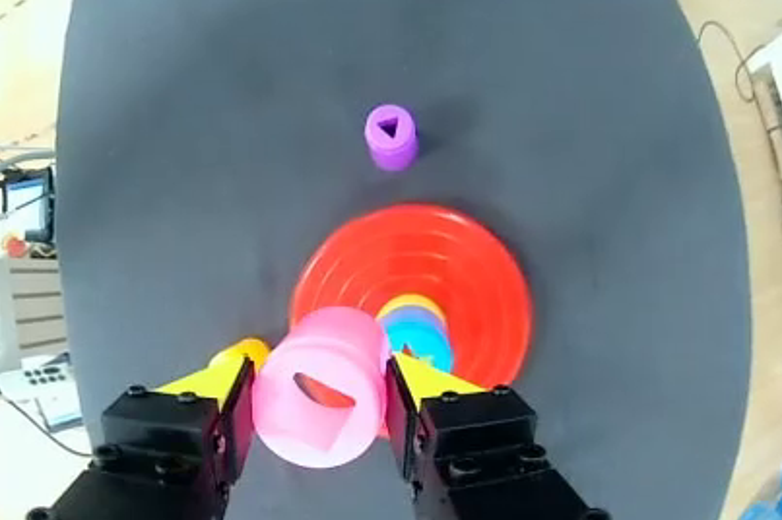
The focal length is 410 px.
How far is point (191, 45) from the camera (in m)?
0.35
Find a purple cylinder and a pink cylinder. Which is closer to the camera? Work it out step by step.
Purple cylinder: pixel (389, 127), depth ~ 26.4 cm
Pink cylinder: pixel (311, 427), depth ~ 8.7 cm
Depths: 8.7 < 26.4
Closer to the camera: pink cylinder
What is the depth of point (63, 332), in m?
0.55
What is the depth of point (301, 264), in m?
0.31
